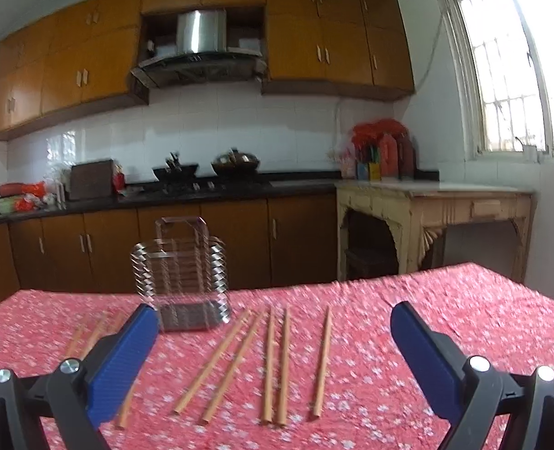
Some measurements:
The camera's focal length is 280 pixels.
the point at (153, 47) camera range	1.69 m
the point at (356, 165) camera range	2.02 m
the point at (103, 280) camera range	1.46 m
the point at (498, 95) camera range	1.17 m
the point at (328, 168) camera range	2.12 m
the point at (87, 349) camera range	0.32 m
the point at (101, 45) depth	1.37 m
